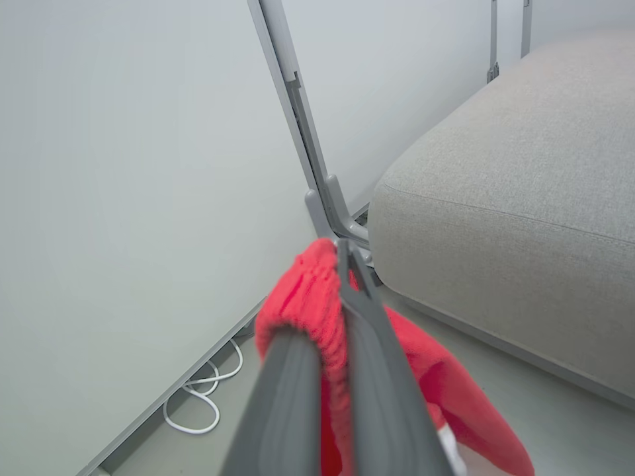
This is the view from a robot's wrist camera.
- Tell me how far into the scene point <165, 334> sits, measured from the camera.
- about 64.5 cm
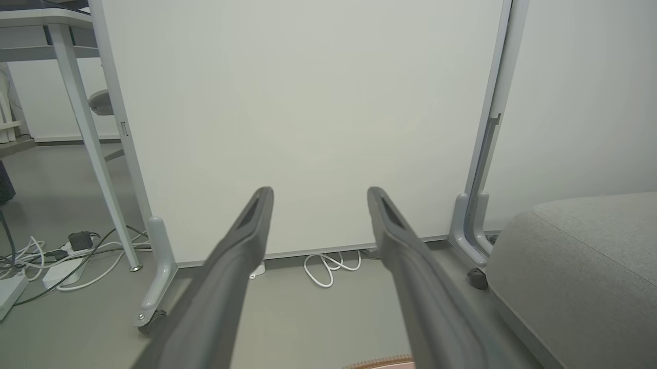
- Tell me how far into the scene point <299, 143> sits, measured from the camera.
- about 69.5 cm
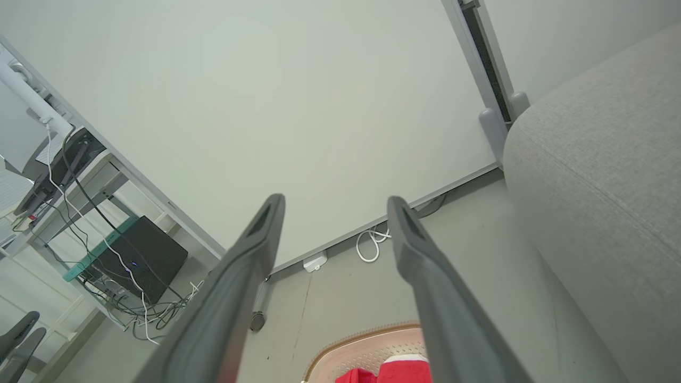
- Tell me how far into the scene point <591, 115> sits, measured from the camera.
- about 29.4 cm
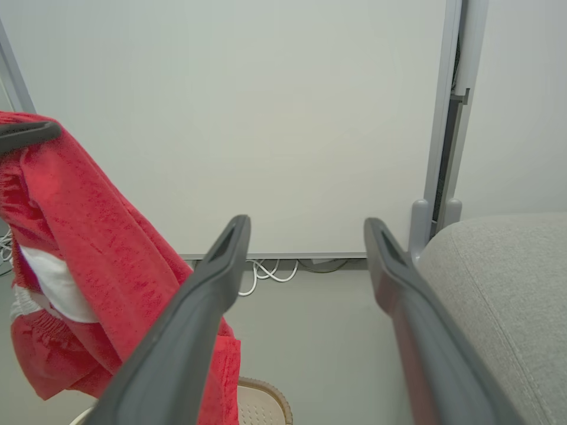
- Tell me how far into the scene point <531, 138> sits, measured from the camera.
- about 59.2 cm
